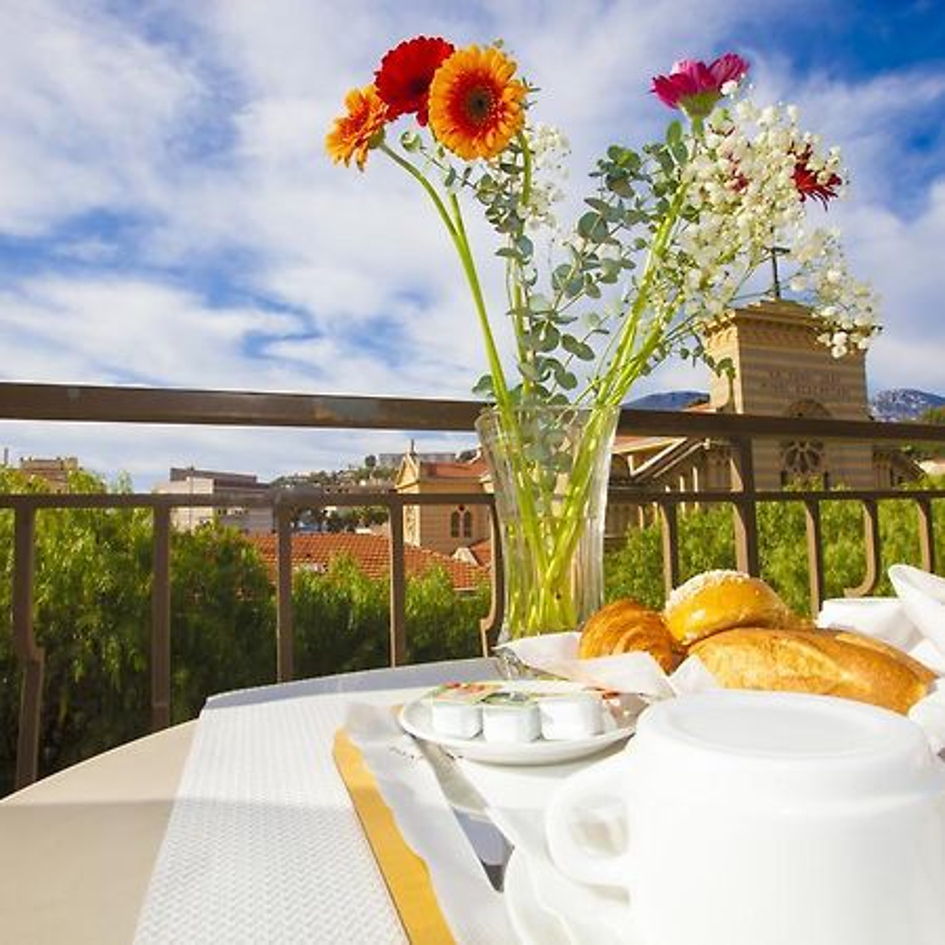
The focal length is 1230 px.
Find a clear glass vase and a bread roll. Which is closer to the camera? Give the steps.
Clear glass vase: pixel (549, 511), depth ≈ 96.8 cm
Bread roll: pixel (815, 664), depth ≈ 71.7 cm
Depths: 71.7 < 96.8
Closer to the camera: bread roll
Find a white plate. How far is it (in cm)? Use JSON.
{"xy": [523, 748], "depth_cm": 68.0}
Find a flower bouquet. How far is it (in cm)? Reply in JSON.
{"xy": [599, 271], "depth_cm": 102.4}
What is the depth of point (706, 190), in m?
0.976
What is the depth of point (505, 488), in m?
0.974
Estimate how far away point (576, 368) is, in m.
1.019
